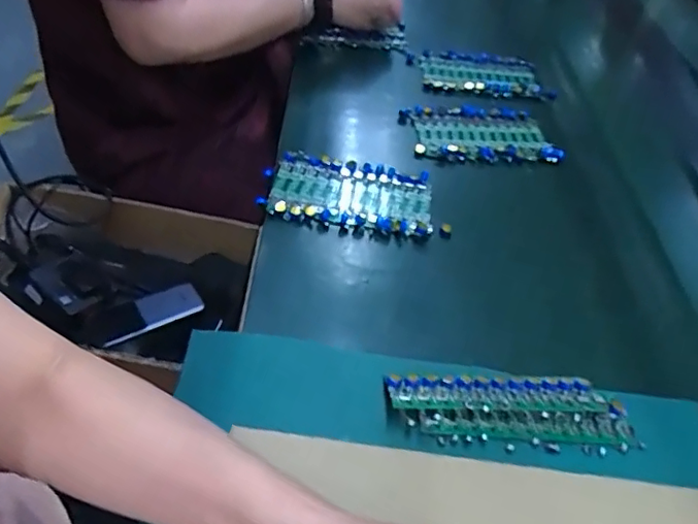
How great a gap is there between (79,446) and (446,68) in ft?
2.224

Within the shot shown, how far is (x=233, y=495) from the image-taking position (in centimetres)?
29.3

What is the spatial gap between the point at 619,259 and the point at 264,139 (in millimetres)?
495

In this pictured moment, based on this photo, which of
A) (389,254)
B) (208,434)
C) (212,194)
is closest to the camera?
(208,434)

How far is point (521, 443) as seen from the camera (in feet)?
1.409

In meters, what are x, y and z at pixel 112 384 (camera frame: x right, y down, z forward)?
(-0.136, 0.071, 0.343)

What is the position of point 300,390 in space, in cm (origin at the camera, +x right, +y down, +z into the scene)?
(-3.7, 9.9, 45.8)

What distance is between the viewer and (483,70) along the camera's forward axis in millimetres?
826

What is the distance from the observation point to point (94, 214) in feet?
2.469

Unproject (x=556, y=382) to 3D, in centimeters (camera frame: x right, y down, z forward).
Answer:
(16.0, 9.3, 45.8)

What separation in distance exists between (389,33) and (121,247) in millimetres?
480

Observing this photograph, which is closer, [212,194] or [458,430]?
[458,430]

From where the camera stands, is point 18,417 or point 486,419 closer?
point 18,417

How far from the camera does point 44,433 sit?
0.328 m

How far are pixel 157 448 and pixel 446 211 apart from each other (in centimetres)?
40.2

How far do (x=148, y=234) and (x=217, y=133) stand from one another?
0.170 m

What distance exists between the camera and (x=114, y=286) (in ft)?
2.437

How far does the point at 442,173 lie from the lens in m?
0.659

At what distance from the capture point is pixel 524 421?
0.434 metres

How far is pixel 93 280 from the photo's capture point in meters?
0.730

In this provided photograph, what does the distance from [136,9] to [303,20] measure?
20.1 cm

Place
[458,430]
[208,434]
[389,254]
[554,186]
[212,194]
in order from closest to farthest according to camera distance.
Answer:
[208,434]
[458,430]
[389,254]
[554,186]
[212,194]

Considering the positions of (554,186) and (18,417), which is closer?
(18,417)
